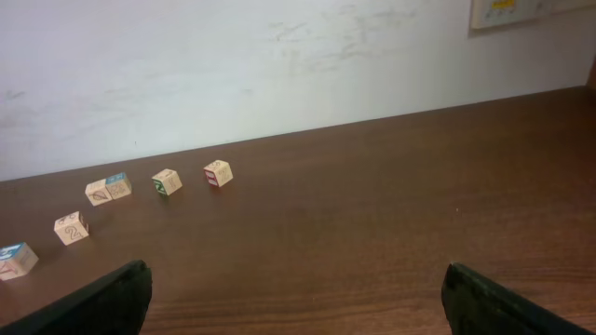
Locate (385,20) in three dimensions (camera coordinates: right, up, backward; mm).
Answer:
(159, 260, -532)

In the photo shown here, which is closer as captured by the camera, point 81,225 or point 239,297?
point 239,297

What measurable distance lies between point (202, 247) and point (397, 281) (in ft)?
0.748

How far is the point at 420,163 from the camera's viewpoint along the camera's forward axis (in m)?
0.454

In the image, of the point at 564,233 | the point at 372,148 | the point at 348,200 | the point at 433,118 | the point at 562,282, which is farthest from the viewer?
the point at 433,118

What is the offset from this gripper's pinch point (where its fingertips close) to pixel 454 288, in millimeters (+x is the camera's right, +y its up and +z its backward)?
(47, -1, 7)

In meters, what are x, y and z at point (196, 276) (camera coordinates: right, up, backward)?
(-0.110, -0.122, -0.332)

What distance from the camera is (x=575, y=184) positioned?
35.8 cm

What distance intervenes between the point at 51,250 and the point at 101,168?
26.2cm

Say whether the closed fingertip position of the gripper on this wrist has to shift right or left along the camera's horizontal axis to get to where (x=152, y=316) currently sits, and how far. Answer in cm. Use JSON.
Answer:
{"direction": "left", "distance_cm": 14.1}

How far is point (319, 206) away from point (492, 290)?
1.095 ft

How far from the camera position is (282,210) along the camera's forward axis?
1.347 feet

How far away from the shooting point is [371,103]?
608mm

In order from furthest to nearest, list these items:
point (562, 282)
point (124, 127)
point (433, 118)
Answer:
point (124, 127) → point (433, 118) → point (562, 282)

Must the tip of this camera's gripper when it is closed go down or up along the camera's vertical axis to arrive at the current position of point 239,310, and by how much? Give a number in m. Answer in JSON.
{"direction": "down", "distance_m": 0.102}

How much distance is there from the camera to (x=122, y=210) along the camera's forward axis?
18.82 inches

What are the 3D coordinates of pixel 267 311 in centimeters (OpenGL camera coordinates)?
(-2.6, -13.5, -28.0)

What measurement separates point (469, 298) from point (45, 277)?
0.471 meters

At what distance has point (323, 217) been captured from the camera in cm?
38.5

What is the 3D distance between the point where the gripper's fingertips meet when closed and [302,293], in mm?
215

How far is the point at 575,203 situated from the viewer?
0.332 meters

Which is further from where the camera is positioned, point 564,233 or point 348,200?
point 348,200

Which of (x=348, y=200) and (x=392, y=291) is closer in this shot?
(x=392, y=291)

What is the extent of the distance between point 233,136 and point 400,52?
1.210ft

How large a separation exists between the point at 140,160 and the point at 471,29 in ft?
2.298

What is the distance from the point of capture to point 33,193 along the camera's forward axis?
0.597 metres

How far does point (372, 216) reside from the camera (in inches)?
14.56
